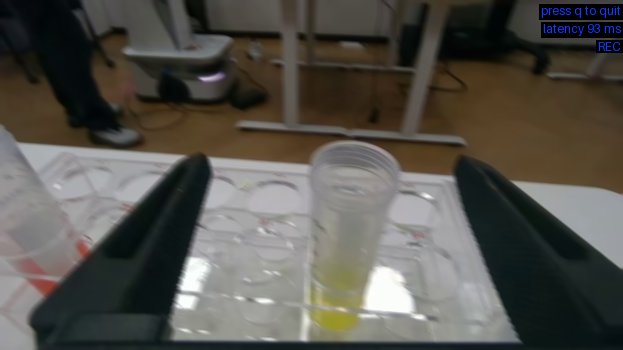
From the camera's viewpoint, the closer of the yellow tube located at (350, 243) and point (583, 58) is the yellow tube located at (350, 243).
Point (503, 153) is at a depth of 157 centimetres.
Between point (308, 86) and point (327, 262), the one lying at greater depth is point (308, 86).
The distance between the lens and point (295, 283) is 16 centimetres.
